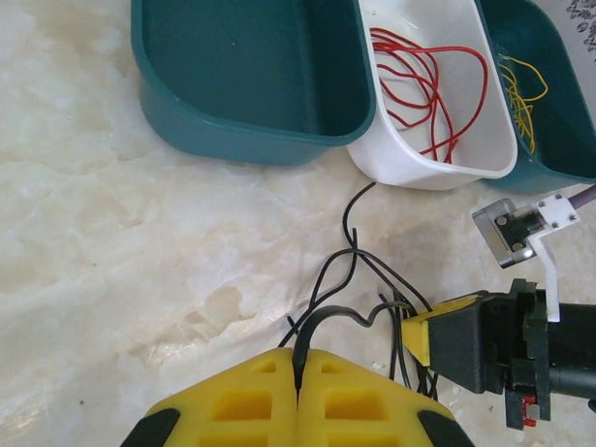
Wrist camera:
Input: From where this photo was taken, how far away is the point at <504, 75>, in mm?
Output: 511
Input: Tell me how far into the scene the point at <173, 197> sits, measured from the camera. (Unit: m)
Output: 0.254
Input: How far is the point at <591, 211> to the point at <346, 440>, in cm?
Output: 60.5
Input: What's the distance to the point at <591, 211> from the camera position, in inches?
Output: 20.3
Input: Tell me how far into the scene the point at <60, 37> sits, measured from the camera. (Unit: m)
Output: 0.252
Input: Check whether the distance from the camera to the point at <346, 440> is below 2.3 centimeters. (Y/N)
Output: N.
